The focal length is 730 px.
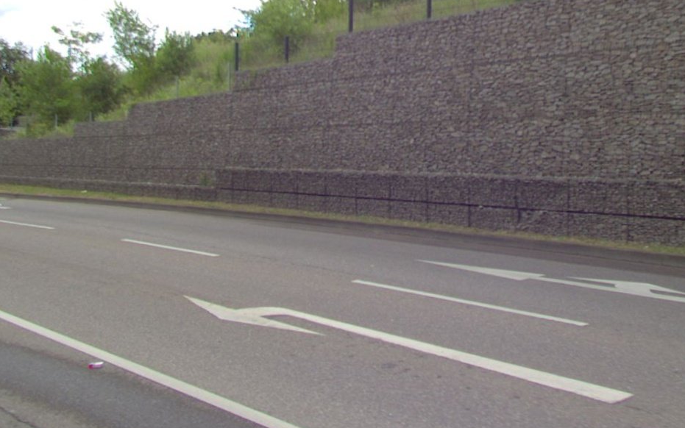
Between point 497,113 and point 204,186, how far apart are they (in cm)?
968

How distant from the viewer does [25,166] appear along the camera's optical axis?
29.2m

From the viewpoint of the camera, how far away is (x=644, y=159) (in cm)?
1044

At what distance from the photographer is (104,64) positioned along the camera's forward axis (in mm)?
32312

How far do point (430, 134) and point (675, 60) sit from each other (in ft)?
15.7

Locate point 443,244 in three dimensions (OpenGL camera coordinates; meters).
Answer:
(1.66, -0.48, -12.02)

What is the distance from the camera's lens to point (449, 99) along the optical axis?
43.8 ft

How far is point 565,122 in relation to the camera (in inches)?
453

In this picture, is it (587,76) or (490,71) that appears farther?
(490,71)

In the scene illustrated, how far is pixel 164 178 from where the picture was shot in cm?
2151

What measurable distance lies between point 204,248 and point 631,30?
759cm

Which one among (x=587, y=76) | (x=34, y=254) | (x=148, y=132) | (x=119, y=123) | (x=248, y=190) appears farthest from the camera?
(x=119, y=123)

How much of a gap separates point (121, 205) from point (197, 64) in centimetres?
1272

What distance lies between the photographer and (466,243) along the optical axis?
11.7 m

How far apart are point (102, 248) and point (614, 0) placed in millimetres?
9224

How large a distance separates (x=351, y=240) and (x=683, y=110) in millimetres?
5817

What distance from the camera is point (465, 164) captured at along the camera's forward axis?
13.0 meters

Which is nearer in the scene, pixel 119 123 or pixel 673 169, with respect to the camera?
pixel 673 169

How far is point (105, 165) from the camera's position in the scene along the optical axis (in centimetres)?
2447

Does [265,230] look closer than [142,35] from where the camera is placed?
Yes

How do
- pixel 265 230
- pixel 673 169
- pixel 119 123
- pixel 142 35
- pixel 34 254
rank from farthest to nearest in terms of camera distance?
pixel 142 35
pixel 119 123
pixel 265 230
pixel 34 254
pixel 673 169

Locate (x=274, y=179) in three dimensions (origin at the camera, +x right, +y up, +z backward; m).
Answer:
(-1.55, 0.79, -16.97)

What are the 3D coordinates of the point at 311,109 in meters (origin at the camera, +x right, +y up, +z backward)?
(-0.69, 2.30, -16.52)
